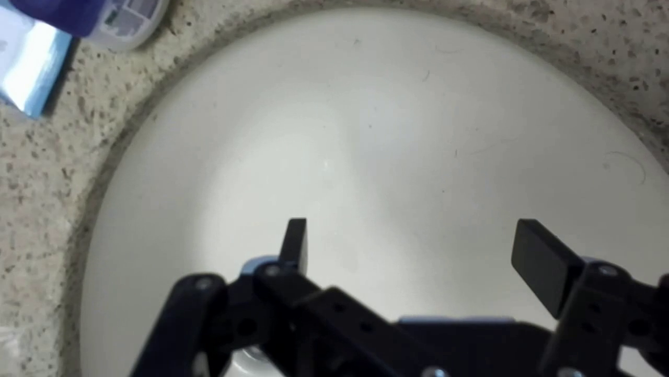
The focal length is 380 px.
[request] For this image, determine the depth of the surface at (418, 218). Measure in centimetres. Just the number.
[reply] 29
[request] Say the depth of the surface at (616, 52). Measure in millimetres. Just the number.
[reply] 160
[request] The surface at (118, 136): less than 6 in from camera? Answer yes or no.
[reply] No.
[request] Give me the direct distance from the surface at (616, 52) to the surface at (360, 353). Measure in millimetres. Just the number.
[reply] 165
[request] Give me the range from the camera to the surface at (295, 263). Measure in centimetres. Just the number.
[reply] 12
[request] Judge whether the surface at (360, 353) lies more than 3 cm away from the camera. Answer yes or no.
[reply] Yes.
